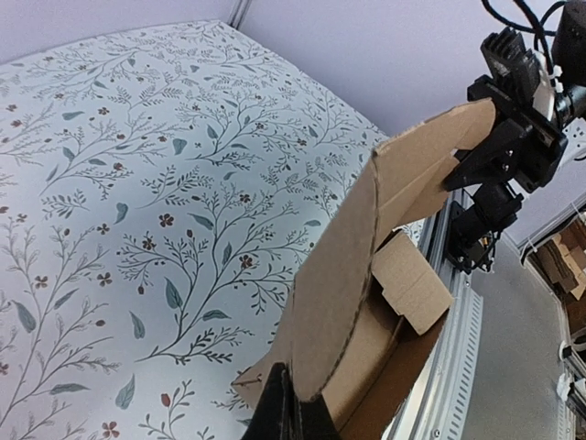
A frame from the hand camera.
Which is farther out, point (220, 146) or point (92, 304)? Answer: When point (220, 146) and point (92, 304) are compared by camera distance, the farther is point (220, 146).
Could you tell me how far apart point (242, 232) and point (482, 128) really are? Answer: From point (242, 232) to point (482, 128) it is 0.263 m.
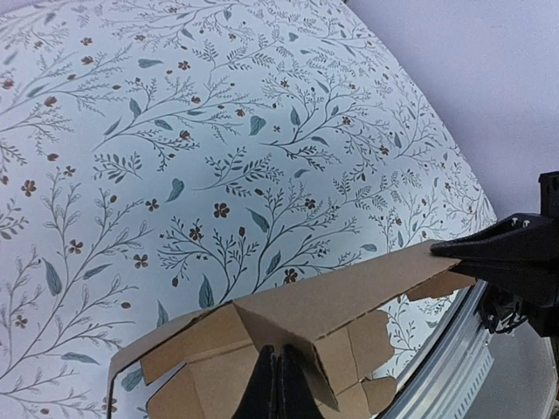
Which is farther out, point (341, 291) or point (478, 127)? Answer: When point (341, 291) and point (478, 127) are compared by camera distance, the farther is point (478, 127).
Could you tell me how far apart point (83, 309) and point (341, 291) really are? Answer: From point (83, 309) to point (341, 291) it is 0.216 m.
